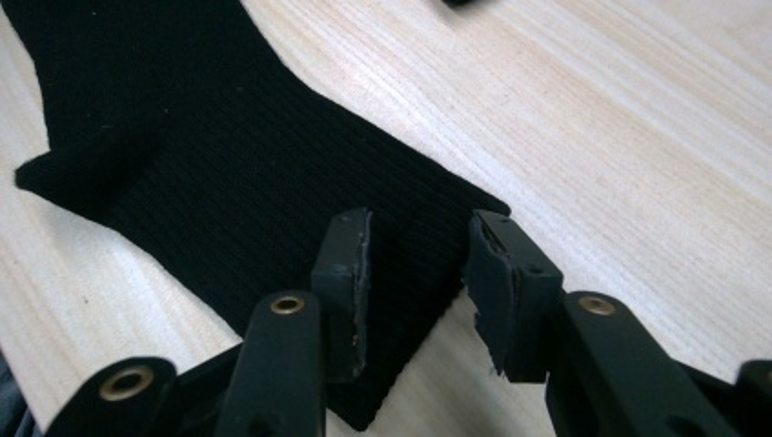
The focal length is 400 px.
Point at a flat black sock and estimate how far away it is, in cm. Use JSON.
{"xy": [226, 164], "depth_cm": 11.3}
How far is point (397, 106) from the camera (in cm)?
13.5
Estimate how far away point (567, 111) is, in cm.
13.1
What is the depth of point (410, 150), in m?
0.117
